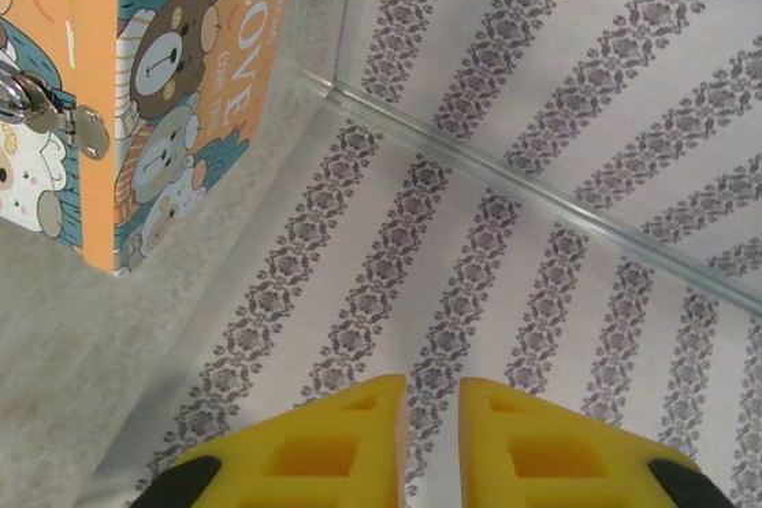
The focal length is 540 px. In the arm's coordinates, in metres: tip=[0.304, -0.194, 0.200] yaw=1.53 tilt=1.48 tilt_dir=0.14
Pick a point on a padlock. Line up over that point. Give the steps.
Padlock: at (29, 107)
Where the gripper would land: left of the image
Offset right in the image ~ -0.021 m (as if seen from straight overhead; perspective puts the point's pixel right of the landing spot)
Offset up in the image ~ -0.100 m
Image right, in the arm's axes = (cos(yaw), sin(yaw)) = (cos(1.53), sin(1.53)) = (0.041, 0.999)
Image up, in the arm's axes = (-sin(yaw), cos(yaw)) = (-0.999, 0.041)
Move = offset right * image right + offset up * image up = -0.021 * (0.041, 0.999) + (-0.100) * (-0.999, 0.041) = (0.099, -0.025) m
Goal = tip + move = (0.304, -0.194) + (0.099, -0.025) = (0.403, -0.219) m
Distance to move = sqrt(0.099**2 + (-0.025)**2) = 0.102 m
Lined up already (within 0.02 m)? 0.102 >= 0.02, so no
